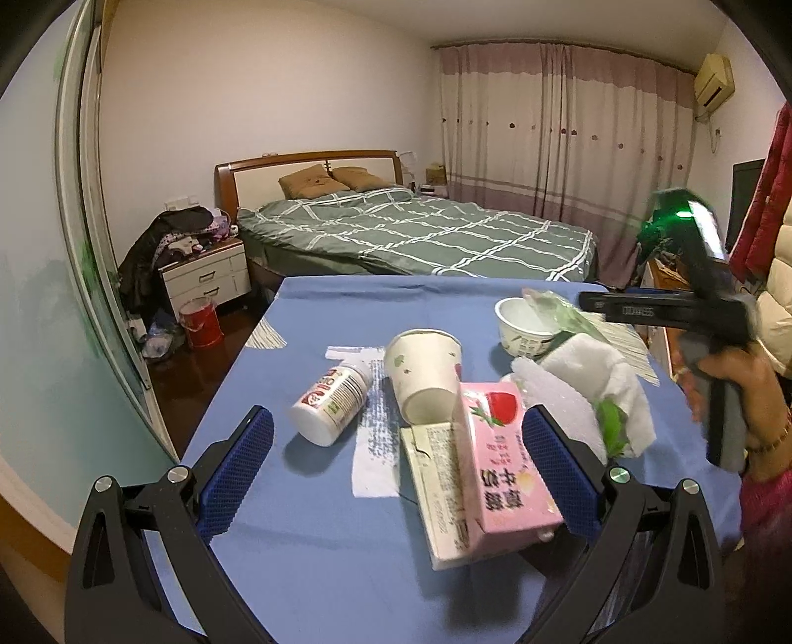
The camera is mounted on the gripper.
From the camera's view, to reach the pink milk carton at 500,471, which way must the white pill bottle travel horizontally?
right
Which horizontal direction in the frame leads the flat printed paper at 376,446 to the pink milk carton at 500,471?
right
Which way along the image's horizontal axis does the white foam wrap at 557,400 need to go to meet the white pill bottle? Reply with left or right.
left
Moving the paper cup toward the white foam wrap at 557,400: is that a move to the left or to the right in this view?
right
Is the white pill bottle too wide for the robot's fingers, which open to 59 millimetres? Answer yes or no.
no
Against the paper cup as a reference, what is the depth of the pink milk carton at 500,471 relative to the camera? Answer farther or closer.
closer
